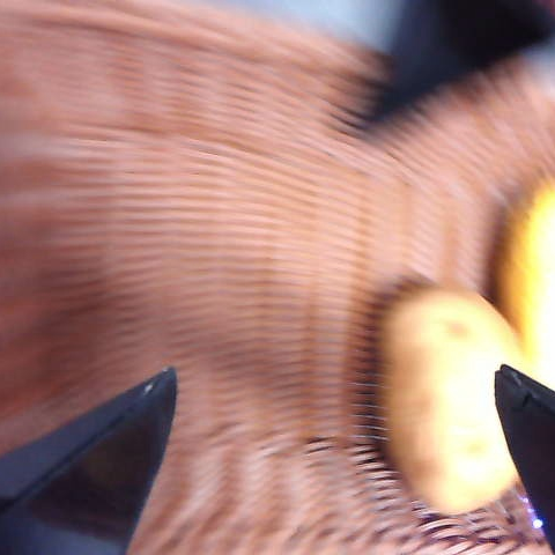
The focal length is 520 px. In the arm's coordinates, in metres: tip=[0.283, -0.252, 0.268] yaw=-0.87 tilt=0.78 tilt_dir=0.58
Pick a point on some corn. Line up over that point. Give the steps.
Corn: pixel (550, 289)
Spot straight below the gripper: (311, 436)
Gap right in the image ≈ 0.102 m
Gap up in the image ≈ 0.058 m
Image right, in the arm's axes = (cos(yaw), sin(yaw)) = (cos(-0.87), sin(-0.87)) = (0.645, -0.764)
Image up, in the arm's axes = (-sin(yaw), cos(yaw)) = (0.764, 0.645)
Move = gap right * image right + gap up * image up = 0.102 * (0.645, -0.764) + 0.058 * (0.764, 0.645) = (0.110, -0.041) m
Target = tip + move = (0.283, -0.252) + (0.110, -0.041) = (0.393, -0.293) m
Distance to move = sqrt(0.110^2 + (-0.041)^2) = 0.117 m
Lined up before moving (within 0.02 m)? 0.117 >= 0.02, so no
